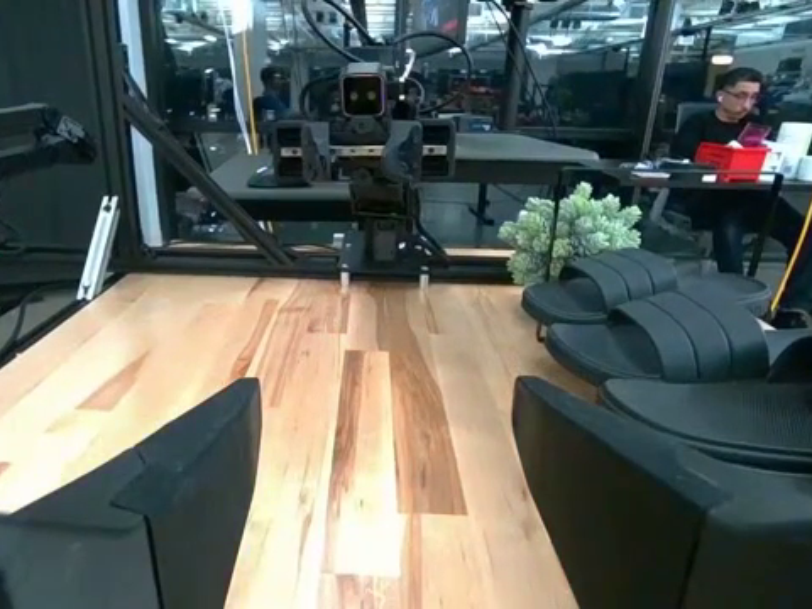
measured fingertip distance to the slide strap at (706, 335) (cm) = 35.0
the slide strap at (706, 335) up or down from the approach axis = down
